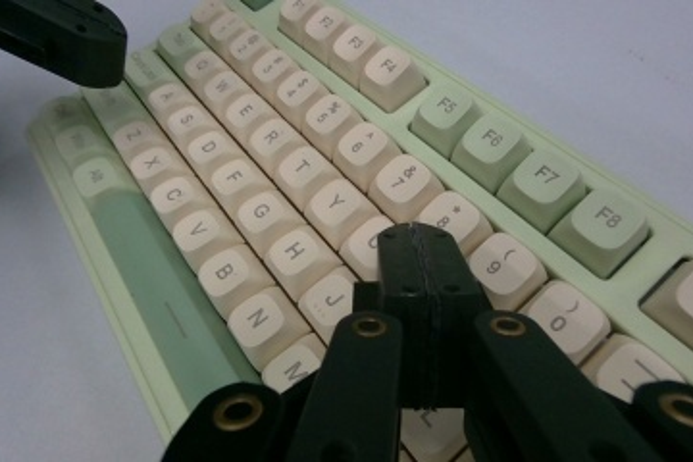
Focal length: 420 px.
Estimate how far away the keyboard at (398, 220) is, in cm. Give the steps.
True size: about 19.8 cm
Opposite edges: (65, 218), (683, 222)
Size in the image = sqrt((683 - 65)^2 + (222 - 218)^2) = 618 px
Depth = focal length * true size / size in the image = 420 * 19.8 / 618 = 13.5 cm
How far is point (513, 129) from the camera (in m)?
0.12
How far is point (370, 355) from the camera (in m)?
0.06
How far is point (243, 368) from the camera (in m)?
0.11
